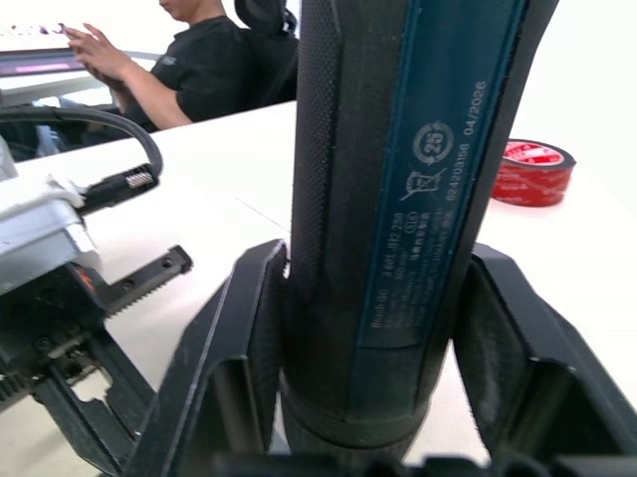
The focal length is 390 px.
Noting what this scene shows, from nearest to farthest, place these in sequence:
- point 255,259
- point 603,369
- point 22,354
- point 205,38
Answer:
point 603,369 < point 255,259 < point 22,354 < point 205,38

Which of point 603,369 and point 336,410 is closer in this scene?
point 603,369

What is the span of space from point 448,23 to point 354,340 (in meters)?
0.053

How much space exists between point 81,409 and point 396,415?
0.347 ft

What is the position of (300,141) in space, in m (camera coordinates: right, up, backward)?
(-0.003, 0.016, -0.065)

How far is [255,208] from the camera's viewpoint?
14.67 inches

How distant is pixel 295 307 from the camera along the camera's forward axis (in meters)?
0.076

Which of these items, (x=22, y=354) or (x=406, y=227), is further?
(x=22, y=354)

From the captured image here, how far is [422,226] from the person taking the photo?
2.45 inches

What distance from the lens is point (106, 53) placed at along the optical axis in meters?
0.886

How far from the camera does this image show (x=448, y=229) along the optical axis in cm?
6.3

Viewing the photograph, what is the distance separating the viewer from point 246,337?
0.060m

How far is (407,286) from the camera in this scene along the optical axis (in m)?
0.067

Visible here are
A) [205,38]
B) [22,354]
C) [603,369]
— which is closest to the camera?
[603,369]

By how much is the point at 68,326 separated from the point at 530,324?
143 millimetres

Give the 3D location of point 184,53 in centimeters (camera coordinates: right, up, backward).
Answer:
(-30.3, 41.5, -88.3)

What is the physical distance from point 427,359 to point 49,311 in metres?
0.128

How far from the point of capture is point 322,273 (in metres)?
0.069

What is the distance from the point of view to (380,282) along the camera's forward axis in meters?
0.066

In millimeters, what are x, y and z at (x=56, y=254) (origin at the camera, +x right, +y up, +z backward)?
(-87, -6, -129)

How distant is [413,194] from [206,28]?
0.993 m

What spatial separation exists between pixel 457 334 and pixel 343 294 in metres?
0.029

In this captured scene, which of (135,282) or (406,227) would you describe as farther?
(135,282)
